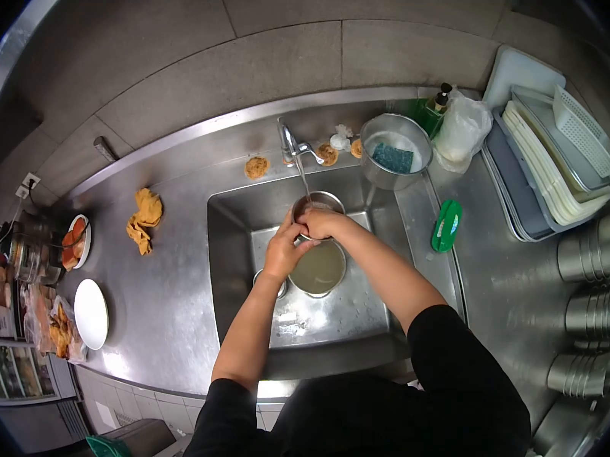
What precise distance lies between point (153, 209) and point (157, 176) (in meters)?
0.145

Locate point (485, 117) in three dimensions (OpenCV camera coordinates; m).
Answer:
(0.461, -0.287, 0.413)

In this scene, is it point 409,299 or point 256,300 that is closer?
point 409,299

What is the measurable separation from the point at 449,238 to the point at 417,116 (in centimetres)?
34.8

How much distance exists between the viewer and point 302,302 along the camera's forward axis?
2.836ft

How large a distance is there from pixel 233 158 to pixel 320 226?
0.359m

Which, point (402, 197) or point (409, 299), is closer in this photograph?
point (409, 299)

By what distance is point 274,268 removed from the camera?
0.469m

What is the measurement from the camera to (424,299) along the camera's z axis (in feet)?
1.097

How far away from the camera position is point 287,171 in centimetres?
62.1

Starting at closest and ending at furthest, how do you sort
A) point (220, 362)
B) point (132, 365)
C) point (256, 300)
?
point (220, 362)
point (256, 300)
point (132, 365)

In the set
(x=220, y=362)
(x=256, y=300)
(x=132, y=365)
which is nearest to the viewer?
(x=220, y=362)

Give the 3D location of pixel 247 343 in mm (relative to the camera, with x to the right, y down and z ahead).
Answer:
(-100, 198, 362)

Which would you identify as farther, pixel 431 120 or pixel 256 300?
pixel 431 120

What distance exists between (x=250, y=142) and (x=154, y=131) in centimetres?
28.2

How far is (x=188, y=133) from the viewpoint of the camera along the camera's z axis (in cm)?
50.8

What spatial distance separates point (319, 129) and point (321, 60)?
0.787 feet

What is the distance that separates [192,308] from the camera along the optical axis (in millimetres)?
544

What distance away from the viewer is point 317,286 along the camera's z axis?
1844 millimetres

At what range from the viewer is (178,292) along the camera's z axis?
0.558 metres

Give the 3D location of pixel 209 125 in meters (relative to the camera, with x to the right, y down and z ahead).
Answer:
(-0.235, -0.254, 0.505)

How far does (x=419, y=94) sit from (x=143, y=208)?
0.854 m

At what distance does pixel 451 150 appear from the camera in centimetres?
49.7
